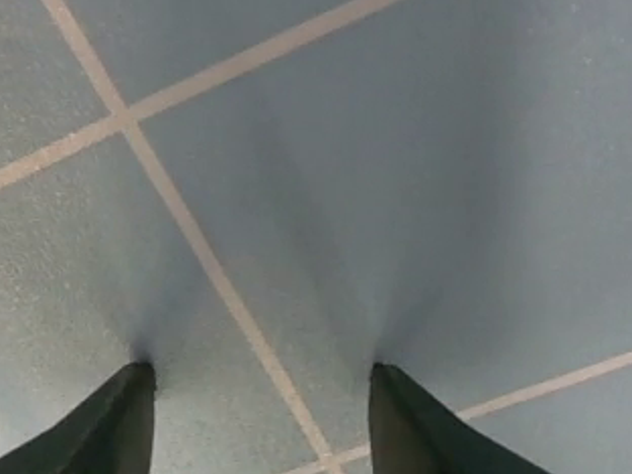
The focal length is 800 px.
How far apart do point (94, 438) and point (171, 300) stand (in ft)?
0.13

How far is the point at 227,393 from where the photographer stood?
151 mm

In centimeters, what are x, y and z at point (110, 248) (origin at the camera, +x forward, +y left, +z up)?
(13.4, 3.5, -0.2)

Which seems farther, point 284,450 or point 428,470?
point 284,450

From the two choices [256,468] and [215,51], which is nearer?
[215,51]

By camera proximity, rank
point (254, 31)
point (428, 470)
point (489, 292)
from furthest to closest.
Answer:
point (489, 292) > point (254, 31) > point (428, 470)

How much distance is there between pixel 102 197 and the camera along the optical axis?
129 mm

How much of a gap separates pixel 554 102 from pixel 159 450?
98 millimetres

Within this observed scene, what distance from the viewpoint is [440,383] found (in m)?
0.15

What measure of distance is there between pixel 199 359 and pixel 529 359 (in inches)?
2.45

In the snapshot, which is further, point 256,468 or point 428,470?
point 256,468

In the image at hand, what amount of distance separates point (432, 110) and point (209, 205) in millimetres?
39

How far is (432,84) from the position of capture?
0.406ft

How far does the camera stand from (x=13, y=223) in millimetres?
130

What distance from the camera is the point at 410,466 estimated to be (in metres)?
0.11

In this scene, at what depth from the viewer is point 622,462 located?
167 millimetres

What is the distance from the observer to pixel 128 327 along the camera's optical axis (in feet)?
0.47

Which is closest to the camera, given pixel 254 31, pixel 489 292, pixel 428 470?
pixel 428 470

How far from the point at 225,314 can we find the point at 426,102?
0.05 metres

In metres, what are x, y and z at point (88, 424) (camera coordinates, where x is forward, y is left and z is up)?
(0.110, 0.032, -0.027)

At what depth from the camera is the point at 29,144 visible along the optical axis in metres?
0.12

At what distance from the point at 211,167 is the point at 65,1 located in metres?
0.03

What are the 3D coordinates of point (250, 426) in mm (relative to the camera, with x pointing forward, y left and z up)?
(155, 13, -38)
